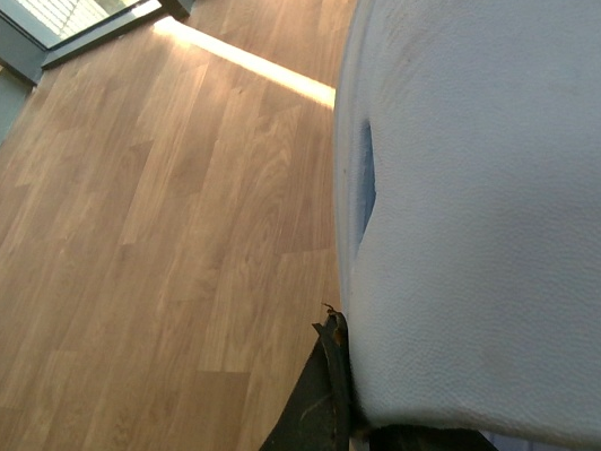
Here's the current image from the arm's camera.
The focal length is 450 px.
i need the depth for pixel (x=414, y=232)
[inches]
2.8 inches
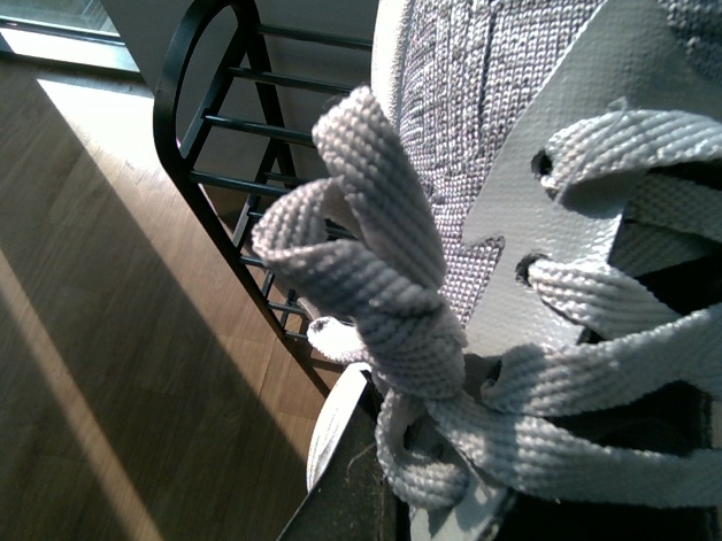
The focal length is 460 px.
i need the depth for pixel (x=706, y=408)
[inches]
2.6 inches
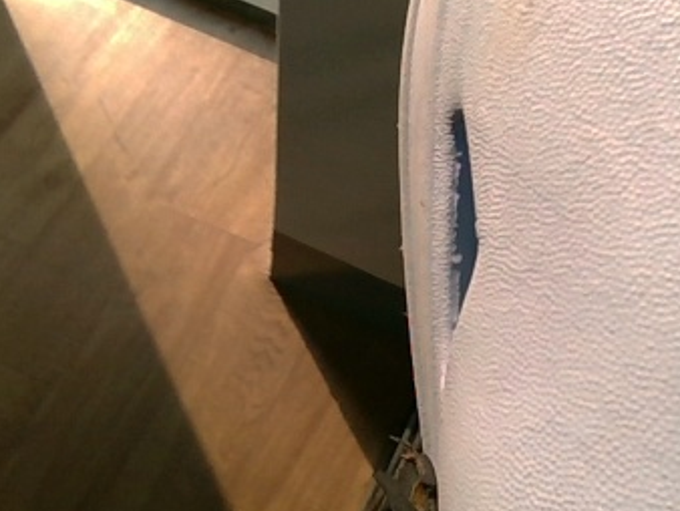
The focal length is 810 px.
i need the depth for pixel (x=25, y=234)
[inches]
32.8 inches
